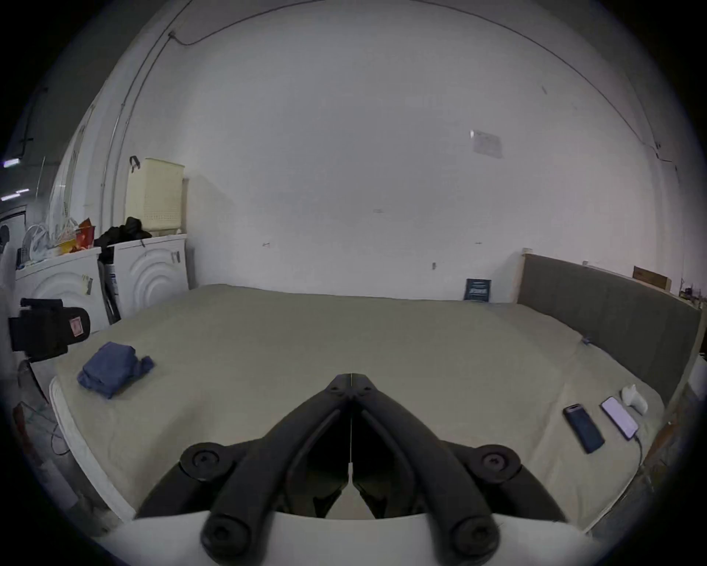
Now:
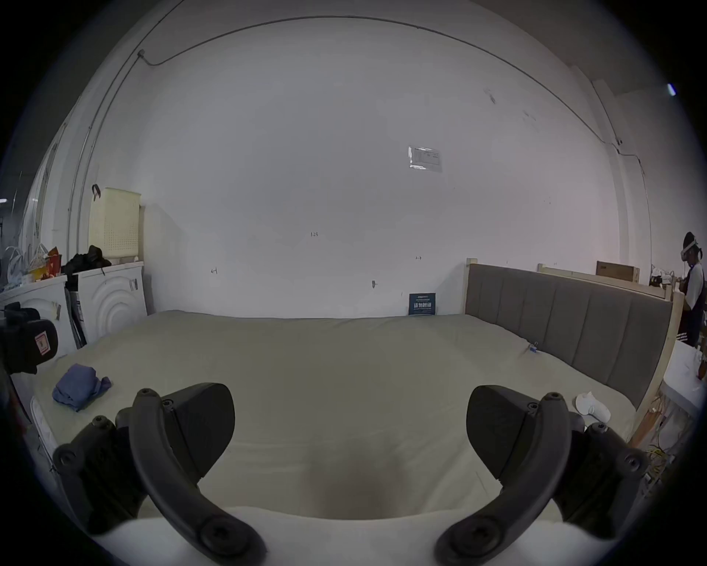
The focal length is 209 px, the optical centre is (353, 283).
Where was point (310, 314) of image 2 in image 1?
[367, 293]
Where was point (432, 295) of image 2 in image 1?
[488, 282]
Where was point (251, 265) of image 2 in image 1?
[308, 240]
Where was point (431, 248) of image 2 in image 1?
[490, 235]
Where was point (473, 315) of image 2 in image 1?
[526, 305]
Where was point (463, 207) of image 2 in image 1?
[520, 196]
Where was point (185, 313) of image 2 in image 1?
[231, 287]
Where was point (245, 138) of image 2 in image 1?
[301, 111]
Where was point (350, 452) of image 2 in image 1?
[453, 433]
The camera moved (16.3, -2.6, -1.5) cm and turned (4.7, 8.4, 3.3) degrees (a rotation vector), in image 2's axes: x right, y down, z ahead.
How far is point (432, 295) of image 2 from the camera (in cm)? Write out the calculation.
In image 1: (488, 282)
Lens distortion: too large to triangulate
Depth by eye ≈ 124.1 cm
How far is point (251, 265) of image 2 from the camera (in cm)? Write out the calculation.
In image 1: (308, 240)
Lens distortion: too large to triangulate
Depth by eye ≈ 112.1 cm
